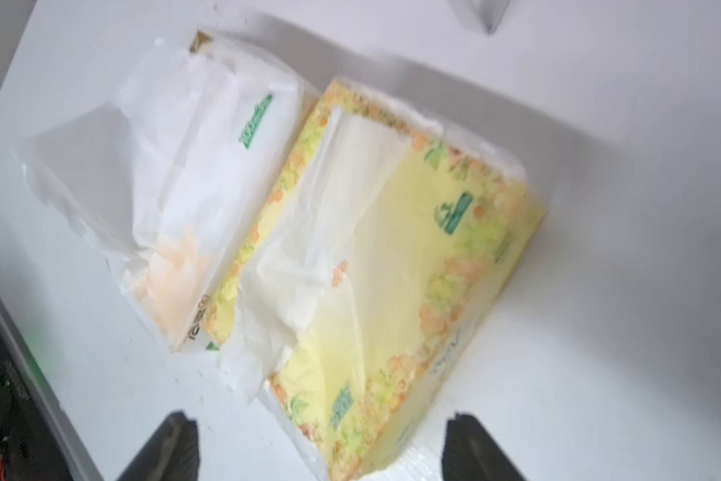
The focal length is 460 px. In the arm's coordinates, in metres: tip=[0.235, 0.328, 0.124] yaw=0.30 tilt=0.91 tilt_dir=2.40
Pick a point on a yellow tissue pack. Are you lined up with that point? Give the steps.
Yellow tissue pack: at (372, 264)
Spot straight below the gripper: (470, 379)
Gap right in the picture: about -0.018 m
Gap up in the picture: about 0.040 m
Picture right, in the arm's axes = (cos(yaw), sin(yaw)) = (cos(0.30), sin(0.30)) = (0.955, 0.296)
Picture up, in the arm's axes = (-sin(yaw), cos(yaw)) = (-0.296, 0.955)
Move = gap right * picture right + gap up * picture up = -0.018 * (0.955, 0.296) + 0.040 * (-0.296, 0.955) = (-0.029, 0.033) m
Goal = tip + move = (0.235, 0.328) + (-0.029, 0.033) = (0.206, 0.361) m
Length of the move = sqrt((-0.029)^2 + 0.033^2) = 0.044 m
Lined up (within 0.02 m)? 0.044 >= 0.02, so no
